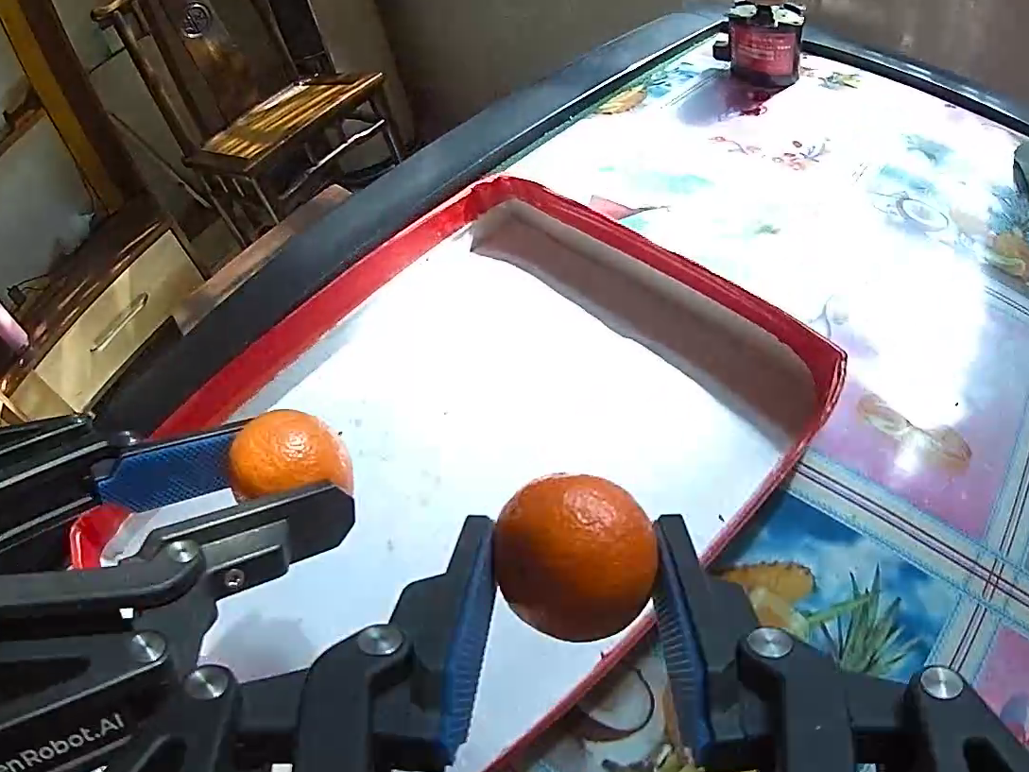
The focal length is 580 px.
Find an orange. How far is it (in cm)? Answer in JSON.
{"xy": [574, 543], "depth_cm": 9.9}
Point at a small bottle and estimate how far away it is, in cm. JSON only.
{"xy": [763, 24], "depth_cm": 34.7}
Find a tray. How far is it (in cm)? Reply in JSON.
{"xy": [516, 339], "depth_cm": 25.8}
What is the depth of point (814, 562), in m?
0.184
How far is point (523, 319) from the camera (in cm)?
26.4
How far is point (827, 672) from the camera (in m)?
0.069
